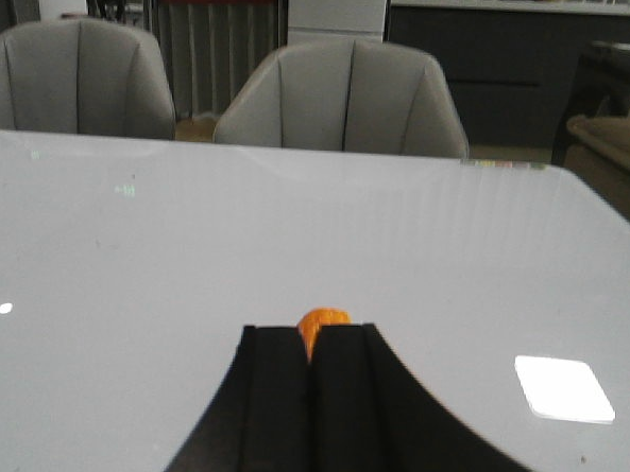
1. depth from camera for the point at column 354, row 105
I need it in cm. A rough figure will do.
I'd estimate 105 cm.
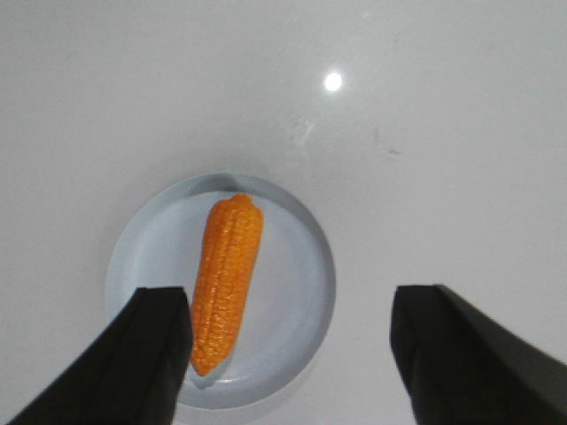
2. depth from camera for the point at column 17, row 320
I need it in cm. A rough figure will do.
I'd estimate 36 cm.
